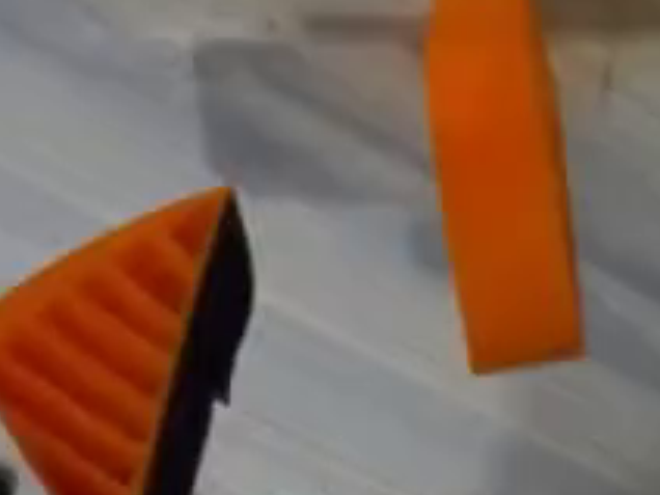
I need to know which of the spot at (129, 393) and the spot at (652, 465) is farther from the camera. spot at (652, 465)
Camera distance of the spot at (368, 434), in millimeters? 316
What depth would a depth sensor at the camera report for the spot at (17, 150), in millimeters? 283
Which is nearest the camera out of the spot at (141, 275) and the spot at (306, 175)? spot at (141, 275)
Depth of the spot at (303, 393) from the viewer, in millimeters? 311
